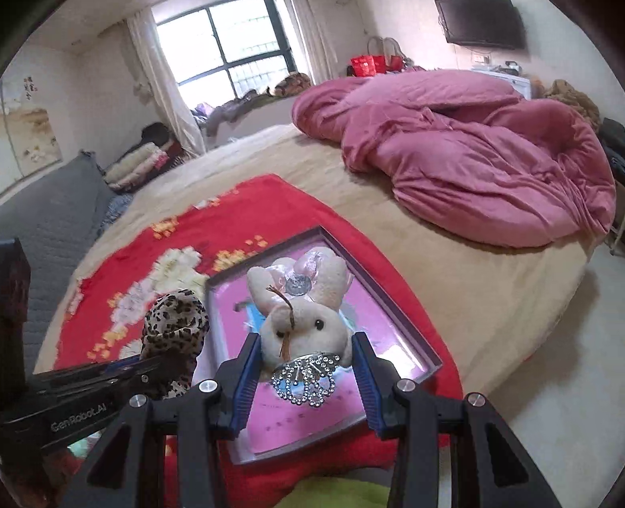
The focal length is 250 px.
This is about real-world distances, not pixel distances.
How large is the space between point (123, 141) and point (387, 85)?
2650 mm

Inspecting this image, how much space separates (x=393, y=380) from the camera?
7.9 cm

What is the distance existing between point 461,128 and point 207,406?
56.3 cm

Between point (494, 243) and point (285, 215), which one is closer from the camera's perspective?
point (494, 243)

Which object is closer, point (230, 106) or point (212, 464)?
point (212, 464)

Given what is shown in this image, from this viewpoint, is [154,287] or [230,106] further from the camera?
[230,106]

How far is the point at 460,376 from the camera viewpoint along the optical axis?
0.215 metres

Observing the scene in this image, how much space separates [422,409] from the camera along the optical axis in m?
0.060

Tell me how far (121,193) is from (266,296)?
2.112m

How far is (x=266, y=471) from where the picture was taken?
170 mm

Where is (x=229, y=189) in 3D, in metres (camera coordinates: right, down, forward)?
(-0.271, -0.215, 0.760)

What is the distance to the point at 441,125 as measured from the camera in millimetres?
402

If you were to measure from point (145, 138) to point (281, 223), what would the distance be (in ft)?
8.472

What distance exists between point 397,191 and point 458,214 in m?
0.147

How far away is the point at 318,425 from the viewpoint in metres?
0.203

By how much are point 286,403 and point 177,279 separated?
0.371 meters

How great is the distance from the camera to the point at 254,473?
0.552ft

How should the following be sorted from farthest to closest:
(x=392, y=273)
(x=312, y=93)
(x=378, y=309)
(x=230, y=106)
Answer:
(x=230, y=106) → (x=312, y=93) → (x=392, y=273) → (x=378, y=309)

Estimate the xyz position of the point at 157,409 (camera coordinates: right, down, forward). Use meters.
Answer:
(-0.054, 0.052, 0.059)

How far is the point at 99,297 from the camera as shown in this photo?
50.8 cm

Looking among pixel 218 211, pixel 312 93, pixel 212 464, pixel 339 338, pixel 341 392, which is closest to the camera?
pixel 212 464

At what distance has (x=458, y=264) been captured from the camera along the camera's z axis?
327mm

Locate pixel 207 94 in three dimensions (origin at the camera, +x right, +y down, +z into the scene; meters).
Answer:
(-1.428, -2.266, 2.663)
